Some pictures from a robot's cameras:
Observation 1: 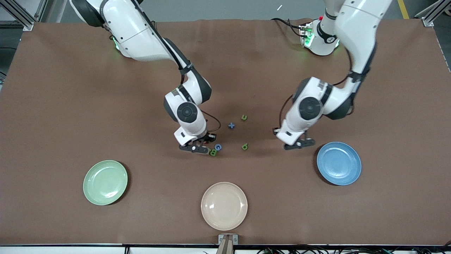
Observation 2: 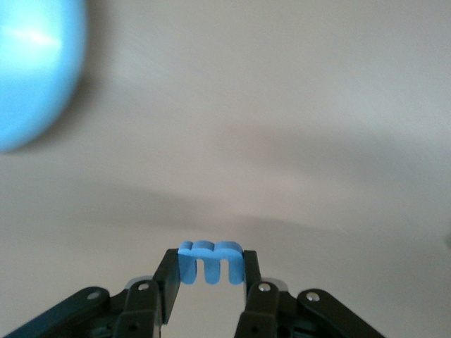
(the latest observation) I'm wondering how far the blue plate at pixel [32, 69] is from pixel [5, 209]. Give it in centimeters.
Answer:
About 12.5 cm apart.
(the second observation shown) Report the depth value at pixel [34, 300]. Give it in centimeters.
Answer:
Depth: 25.7 cm.
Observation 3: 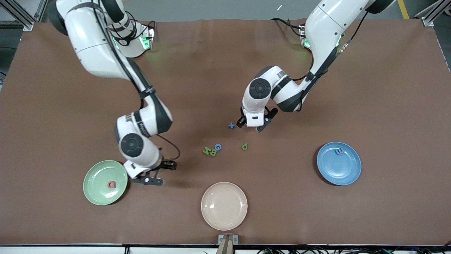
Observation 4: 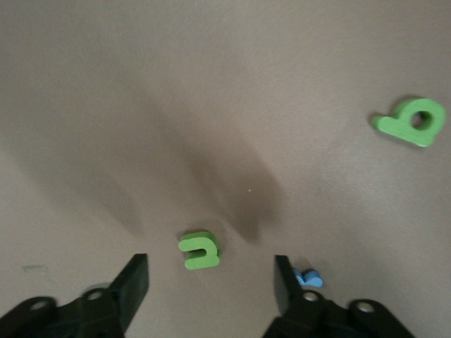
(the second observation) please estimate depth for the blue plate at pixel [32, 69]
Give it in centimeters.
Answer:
It's about 19.9 cm away.
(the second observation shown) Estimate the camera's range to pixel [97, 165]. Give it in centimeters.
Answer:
The camera is 22.2 cm from pixel [97, 165].
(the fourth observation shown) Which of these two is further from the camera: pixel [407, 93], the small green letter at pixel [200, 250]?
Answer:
It would be the small green letter at pixel [200, 250].
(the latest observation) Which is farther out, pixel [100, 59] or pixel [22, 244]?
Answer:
Pixel [22, 244].
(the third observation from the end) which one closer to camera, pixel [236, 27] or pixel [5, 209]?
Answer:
pixel [236, 27]
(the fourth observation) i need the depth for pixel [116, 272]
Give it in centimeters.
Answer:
About 19.7 cm from the camera.
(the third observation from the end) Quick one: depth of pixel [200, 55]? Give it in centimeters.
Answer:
Close to 19.8 cm.
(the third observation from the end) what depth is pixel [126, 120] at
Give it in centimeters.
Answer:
Roughly 21.2 cm from the viewpoint.
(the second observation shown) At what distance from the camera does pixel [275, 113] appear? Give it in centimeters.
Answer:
Looks like 20.5 cm.
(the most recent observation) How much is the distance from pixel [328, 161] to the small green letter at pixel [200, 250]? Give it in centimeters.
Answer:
Roughly 10.2 cm in a straight line.
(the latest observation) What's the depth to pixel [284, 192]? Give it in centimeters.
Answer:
Its depth is about 17.2 cm.
